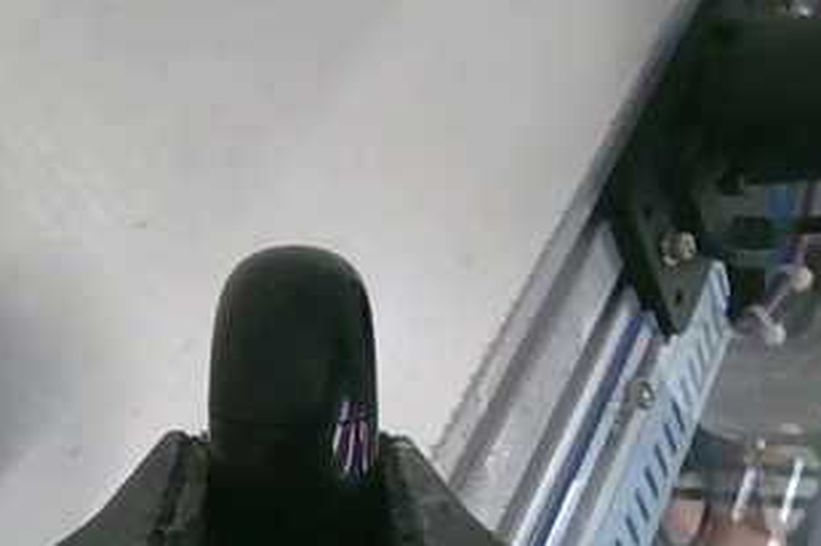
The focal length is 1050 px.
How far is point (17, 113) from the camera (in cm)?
17.5
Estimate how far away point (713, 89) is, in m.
0.386
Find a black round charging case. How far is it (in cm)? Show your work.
Location: (297, 435)
Endpoints: (209, 435), (377, 435)
Apparent size = 377 - 209 = 168 px
Actual size ~ 2.0 cm
Distance from the camera = focal length * actual size / apparent size = 1050 * 2.0 / 168 = 12.5 cm
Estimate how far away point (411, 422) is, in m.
0.262
